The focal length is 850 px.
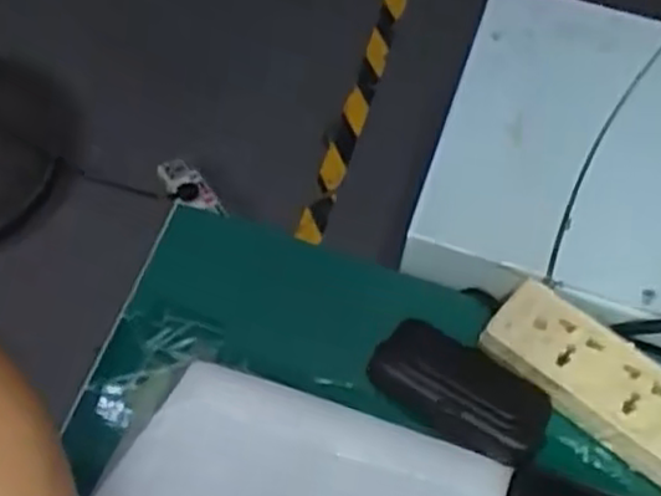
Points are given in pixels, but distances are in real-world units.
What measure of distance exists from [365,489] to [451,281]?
0.153 meters

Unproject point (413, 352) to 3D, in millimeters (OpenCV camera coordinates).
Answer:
(50, 63, 514)

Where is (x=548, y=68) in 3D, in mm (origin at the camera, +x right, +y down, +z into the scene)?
(160, -131, 627)

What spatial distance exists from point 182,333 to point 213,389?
46mm

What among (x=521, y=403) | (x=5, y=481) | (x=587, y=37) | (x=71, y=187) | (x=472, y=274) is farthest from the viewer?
(x=71, y=187)

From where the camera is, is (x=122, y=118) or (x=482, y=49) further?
(x=122, y=118)

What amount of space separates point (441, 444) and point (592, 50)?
31.7 centimetres

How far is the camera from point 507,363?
512 mm

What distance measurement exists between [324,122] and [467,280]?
127.8cm

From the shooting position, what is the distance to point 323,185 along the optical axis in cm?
166.4

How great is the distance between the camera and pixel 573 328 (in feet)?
1.704

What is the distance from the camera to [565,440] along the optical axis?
1.714 ft

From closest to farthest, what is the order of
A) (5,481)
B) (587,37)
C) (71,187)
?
(5,481) → (587,37) → (71,187)

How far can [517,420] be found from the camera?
0.482 meters

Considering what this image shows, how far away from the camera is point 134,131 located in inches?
62.08

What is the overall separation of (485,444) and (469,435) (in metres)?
0.010

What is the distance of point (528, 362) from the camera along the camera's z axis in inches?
19.96

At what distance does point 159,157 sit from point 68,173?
0.649 feet

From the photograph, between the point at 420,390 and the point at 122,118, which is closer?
the point at 420,390

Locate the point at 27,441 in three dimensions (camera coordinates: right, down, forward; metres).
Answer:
(-0.133, 0.085, 0.370)

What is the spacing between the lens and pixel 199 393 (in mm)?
504

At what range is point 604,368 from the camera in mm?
506

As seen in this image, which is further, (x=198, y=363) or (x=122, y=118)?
(x=122, y=118)
